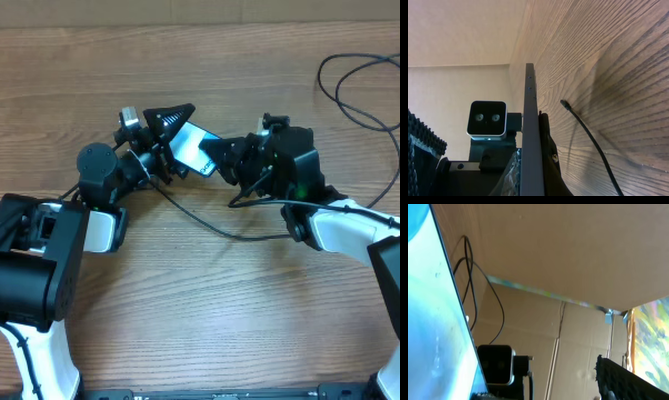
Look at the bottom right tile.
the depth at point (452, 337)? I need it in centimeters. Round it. roughly 7 centimeters
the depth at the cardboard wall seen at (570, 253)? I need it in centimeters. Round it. roughly 58 centimeters
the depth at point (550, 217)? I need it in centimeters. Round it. roughly 44 centimeters
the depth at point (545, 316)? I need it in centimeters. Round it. roughly 98 centimeters
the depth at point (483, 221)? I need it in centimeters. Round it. roughly 48 centimeters
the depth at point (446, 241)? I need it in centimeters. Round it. roughly 30 centimeters
